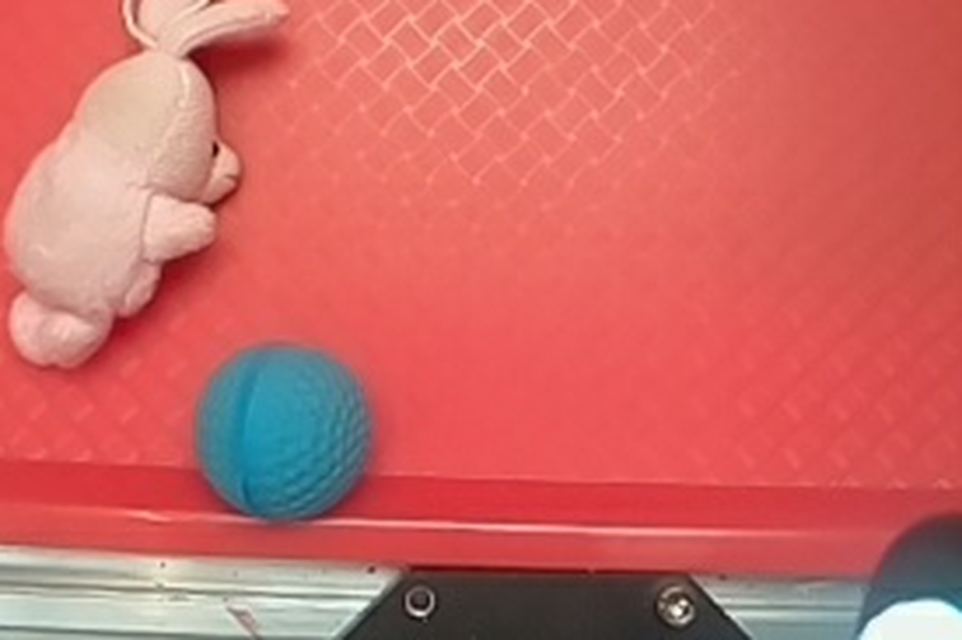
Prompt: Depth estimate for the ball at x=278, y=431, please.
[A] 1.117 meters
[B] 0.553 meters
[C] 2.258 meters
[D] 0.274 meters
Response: [D] 0.274 meters

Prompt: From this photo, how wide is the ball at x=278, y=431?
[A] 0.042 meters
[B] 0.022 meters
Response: [A] 0.042 meters

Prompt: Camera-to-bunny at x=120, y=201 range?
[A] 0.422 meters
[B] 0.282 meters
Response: [B] 0.282 meters

